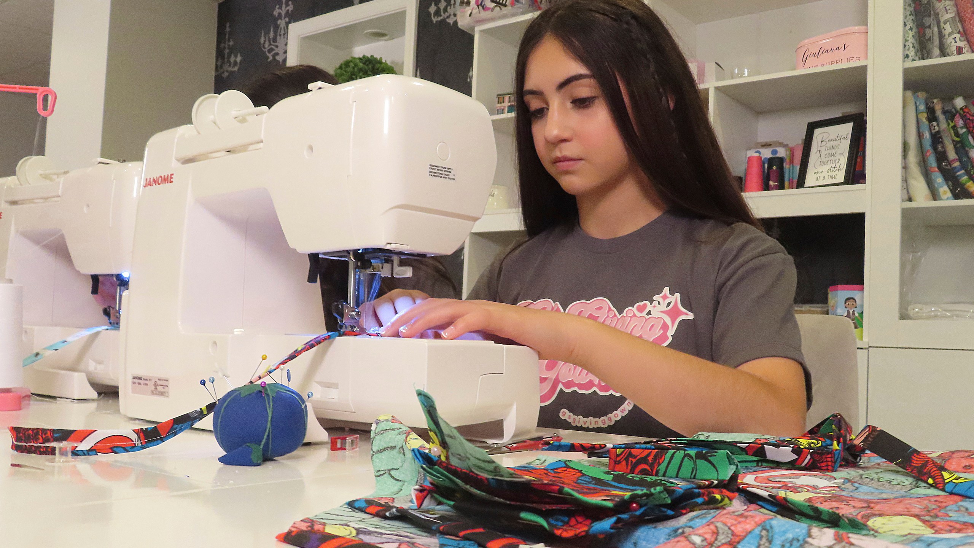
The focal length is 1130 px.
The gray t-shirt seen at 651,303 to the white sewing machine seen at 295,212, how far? 1.8 ft
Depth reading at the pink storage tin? 7.3 ft
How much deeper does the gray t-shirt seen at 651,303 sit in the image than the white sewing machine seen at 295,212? 1.0 ft
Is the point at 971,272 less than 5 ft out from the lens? nope
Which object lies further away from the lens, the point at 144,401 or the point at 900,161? the point at 900,161
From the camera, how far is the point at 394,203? 3.8 ft
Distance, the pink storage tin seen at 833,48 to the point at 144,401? 5.0 ft
